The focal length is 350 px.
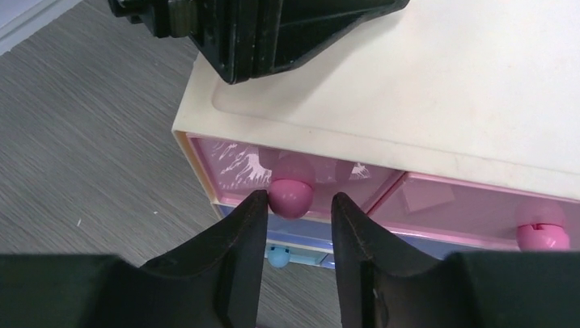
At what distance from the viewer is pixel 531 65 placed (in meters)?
0.139

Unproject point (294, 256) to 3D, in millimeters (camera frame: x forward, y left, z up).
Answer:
(313, -5, -82)

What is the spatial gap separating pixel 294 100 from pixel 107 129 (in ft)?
1.037

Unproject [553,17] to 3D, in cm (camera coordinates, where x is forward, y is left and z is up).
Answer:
(14.9, -11.8, 6.6)

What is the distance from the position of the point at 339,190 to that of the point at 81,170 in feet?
1.018

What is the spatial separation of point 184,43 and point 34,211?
0.238 metres

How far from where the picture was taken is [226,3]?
0.072m

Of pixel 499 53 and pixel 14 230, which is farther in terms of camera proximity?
pixel 14 230

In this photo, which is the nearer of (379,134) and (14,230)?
(379,134)

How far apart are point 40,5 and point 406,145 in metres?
0.533

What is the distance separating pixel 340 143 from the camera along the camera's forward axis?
11.9 centimetres

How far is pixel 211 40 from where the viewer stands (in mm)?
82

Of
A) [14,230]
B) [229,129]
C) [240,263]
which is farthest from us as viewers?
[14,230]

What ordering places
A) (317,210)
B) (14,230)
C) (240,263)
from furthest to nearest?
(14,230)
(317,210)
(240,263)

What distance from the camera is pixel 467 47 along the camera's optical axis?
0.141m

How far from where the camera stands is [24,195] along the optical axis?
343 millimetres

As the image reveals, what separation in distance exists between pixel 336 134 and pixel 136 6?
0.071 metres

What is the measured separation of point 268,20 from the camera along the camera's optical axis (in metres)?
0.075

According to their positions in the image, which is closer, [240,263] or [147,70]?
[240,263]

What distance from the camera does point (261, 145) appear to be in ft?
0.387

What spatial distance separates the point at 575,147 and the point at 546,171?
0.060 feet

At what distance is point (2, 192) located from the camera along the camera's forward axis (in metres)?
0.343

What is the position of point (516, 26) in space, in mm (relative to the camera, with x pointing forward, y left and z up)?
(146, -99, 60)
